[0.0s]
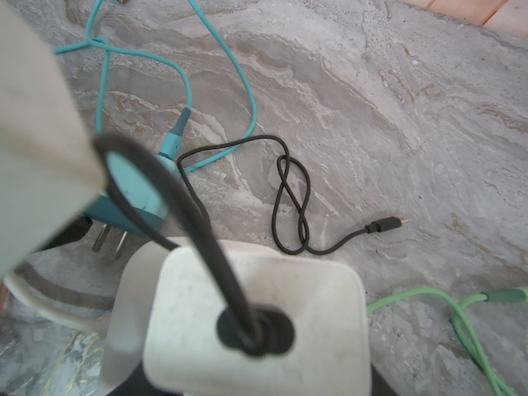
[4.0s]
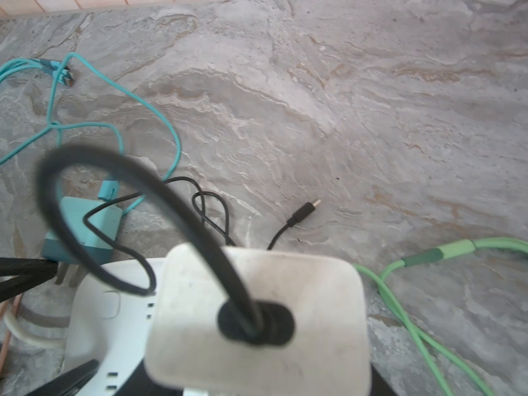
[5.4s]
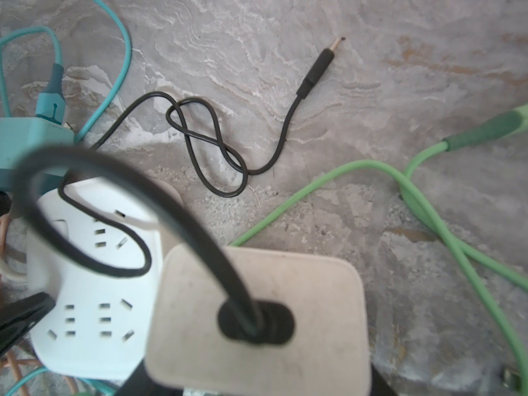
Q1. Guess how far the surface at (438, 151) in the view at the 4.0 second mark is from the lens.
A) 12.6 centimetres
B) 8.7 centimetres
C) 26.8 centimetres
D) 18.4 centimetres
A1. D

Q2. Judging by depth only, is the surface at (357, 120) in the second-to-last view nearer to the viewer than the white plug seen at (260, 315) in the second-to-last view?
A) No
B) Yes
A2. A

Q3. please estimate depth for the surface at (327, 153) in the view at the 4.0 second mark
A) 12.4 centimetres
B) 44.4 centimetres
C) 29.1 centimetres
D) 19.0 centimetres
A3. D

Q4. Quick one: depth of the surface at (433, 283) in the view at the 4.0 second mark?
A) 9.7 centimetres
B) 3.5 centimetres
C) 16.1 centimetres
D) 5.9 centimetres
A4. C

